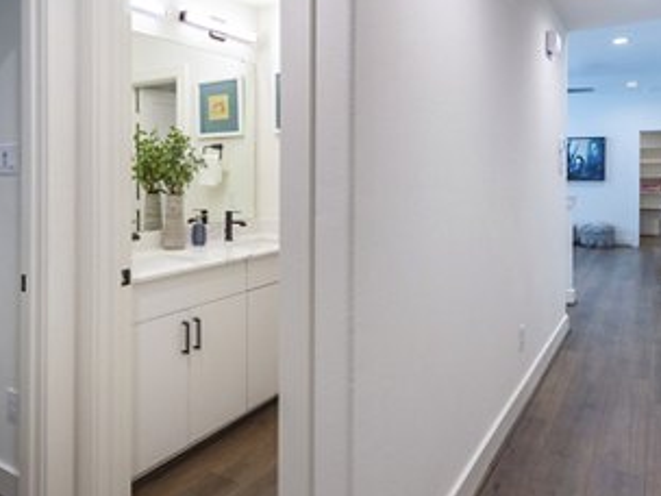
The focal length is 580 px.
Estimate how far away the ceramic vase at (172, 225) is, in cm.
297.7
